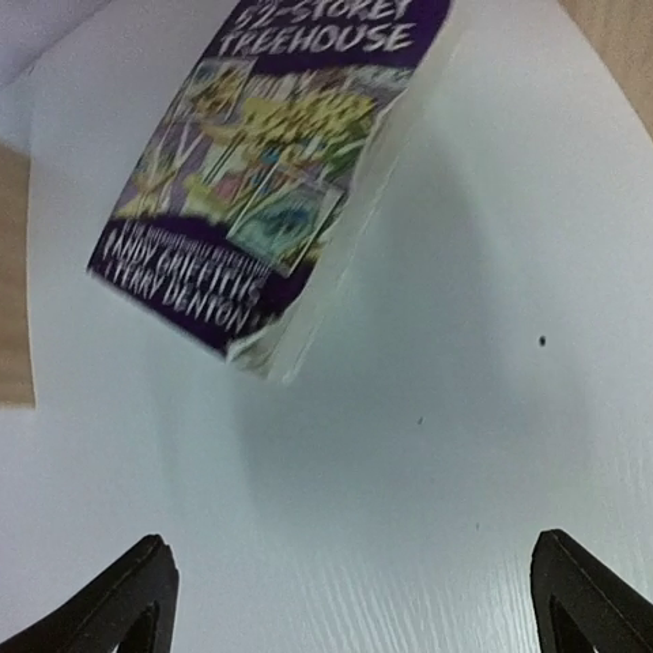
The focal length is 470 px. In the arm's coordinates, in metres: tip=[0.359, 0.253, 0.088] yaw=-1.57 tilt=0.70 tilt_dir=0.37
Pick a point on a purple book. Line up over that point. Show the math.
Purple book: at (252, 191)
Going straight down, the gripper lands at: (420, 496)
Error right in the image: about -0.063 m
Error up in the image: about 0.129 m
Image right, in the arm's axes = (cos(yaw), sin(yaw)) = (cos(-1.57), sin(-1.57)) = (0.001, -1.000)
Image up, in the arm's axes = (-sin(yaw), cos(yaw)) = (1.000, 0.001)
Move = error right * image right + error up * image up = -0.063 * (0.001, -1.000) + 0.129 * (1.000, 0.001) = (0.129, 0.063) m
Target = tip + move = (0.359, 0.253) + (0.129, 0.063) = (0.488, 0.316) m
Length of the move = sqrt(0.129^2 + 0.063^2) = 0.144 m
Lined up before the move (within 0.02 m)? 0.144 >= 0.02, so no
